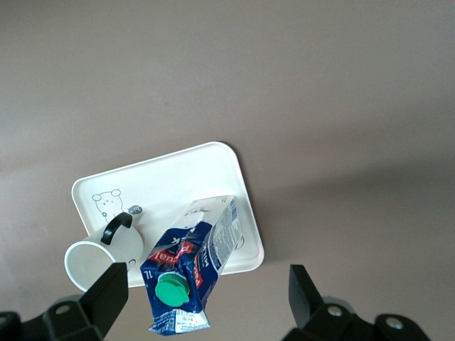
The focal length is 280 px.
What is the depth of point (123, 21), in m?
0.396
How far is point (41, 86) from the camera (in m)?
0.450
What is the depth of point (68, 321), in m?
0.099
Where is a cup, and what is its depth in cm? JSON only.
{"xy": [117, 243], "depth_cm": 42.5}
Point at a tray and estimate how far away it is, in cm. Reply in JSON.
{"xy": [153, 188], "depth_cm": 45.5}
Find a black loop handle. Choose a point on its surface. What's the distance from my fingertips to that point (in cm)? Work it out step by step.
Where the fingertips would meet: pixel (211, 271), depth ≈ 16.4 cm
Black loop handle: pixel (124, 219), depth ≈ 43.1 cm
Ahead = object depth − fingertip depth = 43.1 − 16.4 = 26.7 cm
Right of the fingertips ≈ -15.5 cm
Down from the fingertips ≈ 1.6 cm
Distance = √(ahead² + right² + down²) = √(26.7² + (-15.5)² + 1.6²) = 30.9 cm
